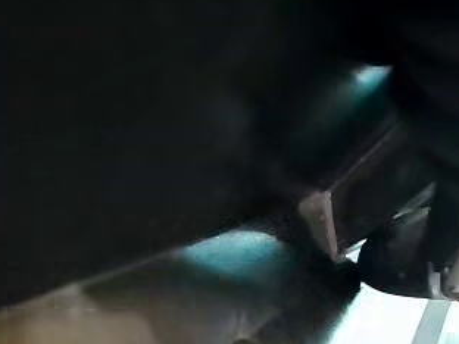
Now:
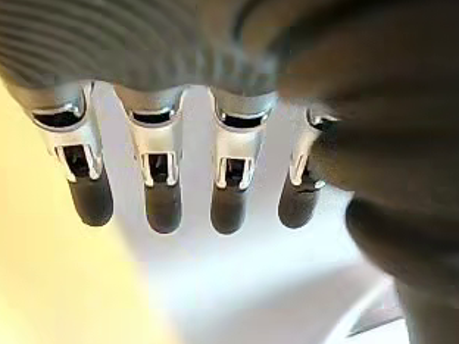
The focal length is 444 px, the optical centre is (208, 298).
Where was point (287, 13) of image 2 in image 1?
on the gripper
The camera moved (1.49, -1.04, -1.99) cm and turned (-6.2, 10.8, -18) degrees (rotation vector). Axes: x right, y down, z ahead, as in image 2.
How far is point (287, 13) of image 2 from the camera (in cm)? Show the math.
Match in image 1: it moves with the camera, so can't triangulate
Depth ~ 5.3 cm
